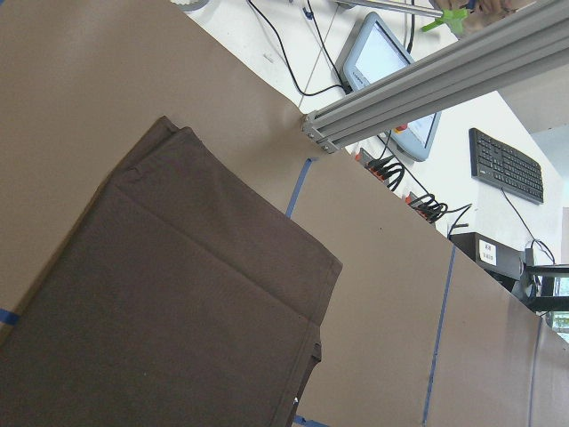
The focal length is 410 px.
> Could you estimate how far the surface at column 436, row 173 is from the camera (centimetres)? Digits only.
102.3
> What is the Euclidean distance between the surface at column 551, row 228 and the aluminium post at column 444, row 71 (centimetres)? Digits only.
124.8
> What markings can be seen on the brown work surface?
The brown surface is marked with straight blue lines that resemble strips of tape.
> From the camera's point of view, which is nearer: the aluminium post at column 444, row 71 or the surface at column 528, row 173?
aluminium post at column 444, row 71
> The surface at column 551, row 228 — depth (centimetres)? Digits only.
143.0
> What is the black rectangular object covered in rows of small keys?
It is a computer keyboard.
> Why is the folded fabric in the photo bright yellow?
The folded fabric is not bright yellow; it is dark brown.
